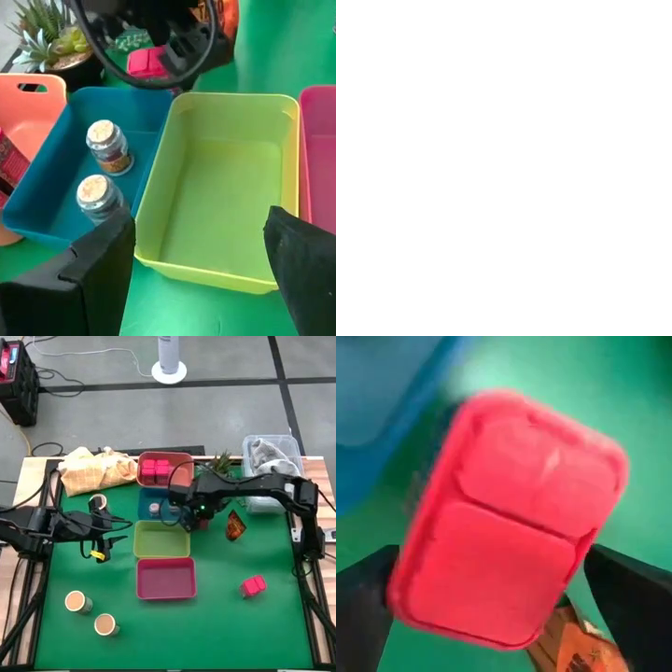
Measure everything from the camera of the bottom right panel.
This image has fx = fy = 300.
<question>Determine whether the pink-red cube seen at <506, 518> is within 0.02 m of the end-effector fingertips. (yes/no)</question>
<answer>No</answer>
